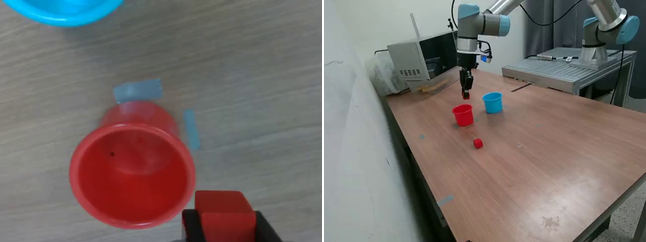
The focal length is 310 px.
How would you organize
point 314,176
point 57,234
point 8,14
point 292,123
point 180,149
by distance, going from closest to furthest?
point 180,149 → point 8,14 → point 292,123 → point 314,176 → point 57,234

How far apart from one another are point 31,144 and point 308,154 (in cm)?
27.3

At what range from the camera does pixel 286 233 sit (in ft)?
1.15

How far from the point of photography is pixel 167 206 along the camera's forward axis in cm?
25.1

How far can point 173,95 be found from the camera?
0.931 feet

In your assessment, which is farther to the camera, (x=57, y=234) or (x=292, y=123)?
(x=57, y=234)

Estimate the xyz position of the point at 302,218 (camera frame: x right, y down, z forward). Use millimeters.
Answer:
(156, 106, 342)

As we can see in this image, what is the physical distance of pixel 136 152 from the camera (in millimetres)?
301

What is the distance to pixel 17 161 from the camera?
31.0 cm

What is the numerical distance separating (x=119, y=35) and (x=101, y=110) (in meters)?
0.07

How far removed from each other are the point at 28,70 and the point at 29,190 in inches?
5.08

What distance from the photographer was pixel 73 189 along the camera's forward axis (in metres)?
0.24

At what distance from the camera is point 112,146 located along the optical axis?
0.977ft

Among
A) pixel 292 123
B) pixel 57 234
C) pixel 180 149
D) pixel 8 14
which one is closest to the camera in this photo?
pixel 180 149

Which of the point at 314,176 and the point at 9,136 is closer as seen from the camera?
the point at 9,136

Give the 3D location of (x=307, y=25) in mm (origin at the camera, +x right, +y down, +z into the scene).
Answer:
(123, -81, 260)

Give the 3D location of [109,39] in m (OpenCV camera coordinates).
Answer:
(-0.044, -0.070, 0.264)

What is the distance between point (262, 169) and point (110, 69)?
0.597ft

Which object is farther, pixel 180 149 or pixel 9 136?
pixel 9 136

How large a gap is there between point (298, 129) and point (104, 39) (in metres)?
0.20

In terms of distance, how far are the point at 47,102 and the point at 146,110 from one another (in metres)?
0.10

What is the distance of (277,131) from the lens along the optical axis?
299 millimetres

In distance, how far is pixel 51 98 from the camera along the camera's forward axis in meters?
0.28
